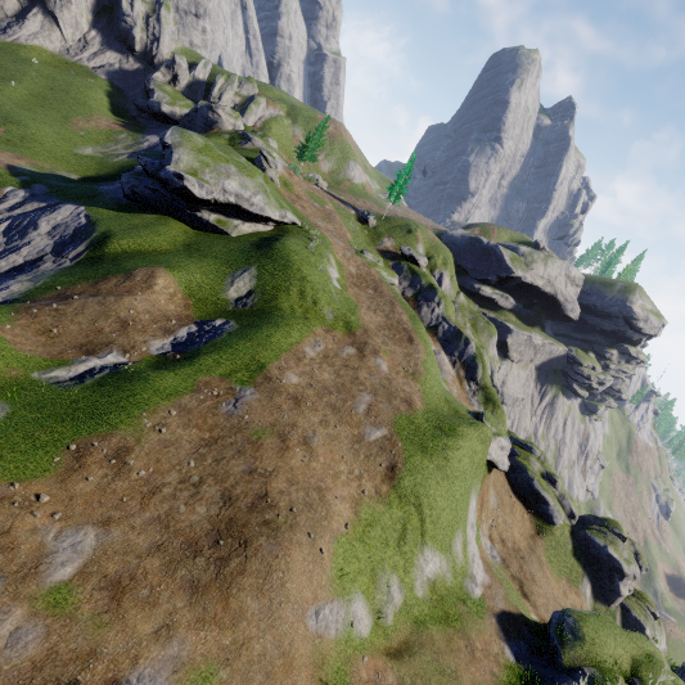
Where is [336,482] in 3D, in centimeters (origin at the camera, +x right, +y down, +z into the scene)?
(-23, 704, 2086)

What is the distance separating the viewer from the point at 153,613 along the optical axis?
538 inches

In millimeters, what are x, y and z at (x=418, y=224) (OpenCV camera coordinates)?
(12404, -19008, 65075)

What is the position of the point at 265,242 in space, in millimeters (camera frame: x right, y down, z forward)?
(-6641, -8877, 36661)

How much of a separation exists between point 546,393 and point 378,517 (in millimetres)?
63707

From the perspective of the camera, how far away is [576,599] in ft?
112

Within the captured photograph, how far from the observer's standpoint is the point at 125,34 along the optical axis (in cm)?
6685

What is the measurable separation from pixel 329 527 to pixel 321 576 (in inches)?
76.2

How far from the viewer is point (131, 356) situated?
79.3ft

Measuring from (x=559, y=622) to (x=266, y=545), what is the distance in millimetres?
18147

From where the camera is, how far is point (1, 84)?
5430cm

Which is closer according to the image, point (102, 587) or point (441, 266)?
point (102, 587)

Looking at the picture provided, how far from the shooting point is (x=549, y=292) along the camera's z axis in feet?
222

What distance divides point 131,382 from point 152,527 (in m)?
8.04

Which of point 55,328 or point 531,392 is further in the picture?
point 531,392

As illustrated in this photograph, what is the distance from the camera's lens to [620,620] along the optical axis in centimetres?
3533

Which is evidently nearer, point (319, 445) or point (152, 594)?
point (152, 594)

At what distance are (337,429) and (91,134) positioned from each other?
5505 cm

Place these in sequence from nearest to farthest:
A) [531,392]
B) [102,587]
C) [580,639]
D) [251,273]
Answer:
[102,587] → [580,639] → [251,273] → [531,392]

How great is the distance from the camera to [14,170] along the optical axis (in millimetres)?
40177

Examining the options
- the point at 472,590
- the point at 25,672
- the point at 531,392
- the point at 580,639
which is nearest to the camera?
the point at 25,672

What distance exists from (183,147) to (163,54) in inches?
1795

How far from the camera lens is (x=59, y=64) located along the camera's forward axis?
6325 centimetres
